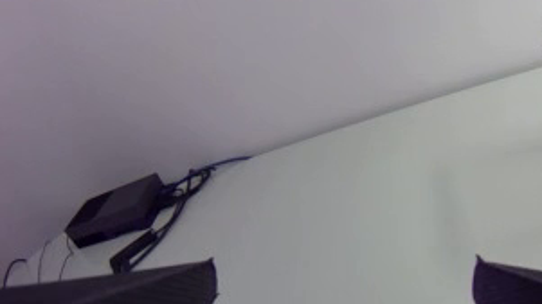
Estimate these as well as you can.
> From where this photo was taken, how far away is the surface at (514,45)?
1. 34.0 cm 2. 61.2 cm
2.
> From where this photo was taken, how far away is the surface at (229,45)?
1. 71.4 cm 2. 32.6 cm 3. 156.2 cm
1.
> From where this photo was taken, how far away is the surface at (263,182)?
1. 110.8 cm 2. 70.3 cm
2.
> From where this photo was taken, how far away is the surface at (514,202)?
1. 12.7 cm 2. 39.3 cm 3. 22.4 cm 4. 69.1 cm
2.
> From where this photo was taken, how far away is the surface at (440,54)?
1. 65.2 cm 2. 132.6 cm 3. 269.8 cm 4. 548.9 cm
1.
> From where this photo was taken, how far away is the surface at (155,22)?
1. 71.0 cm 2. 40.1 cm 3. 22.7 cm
1.
